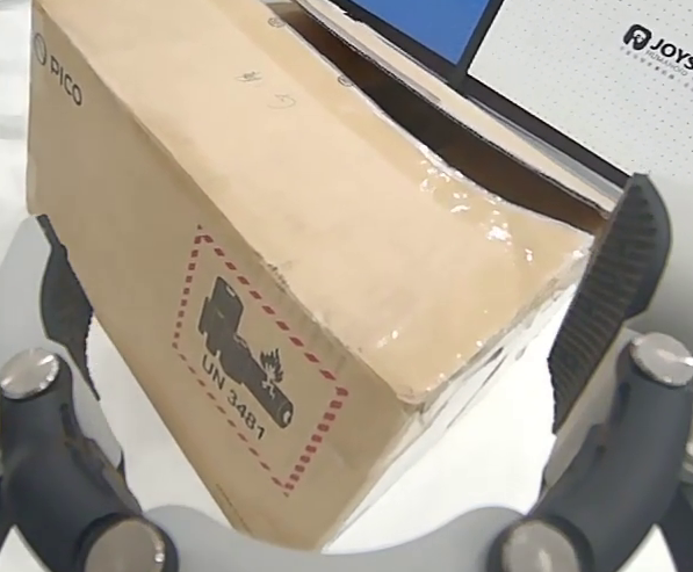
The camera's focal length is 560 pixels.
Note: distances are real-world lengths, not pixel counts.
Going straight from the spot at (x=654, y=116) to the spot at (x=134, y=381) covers 233.6 cm.
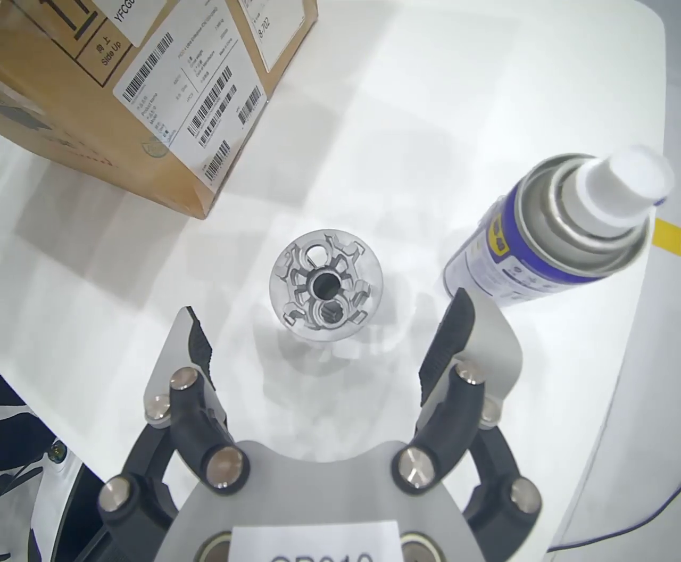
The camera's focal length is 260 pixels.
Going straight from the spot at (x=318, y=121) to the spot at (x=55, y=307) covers 30.4 cm.
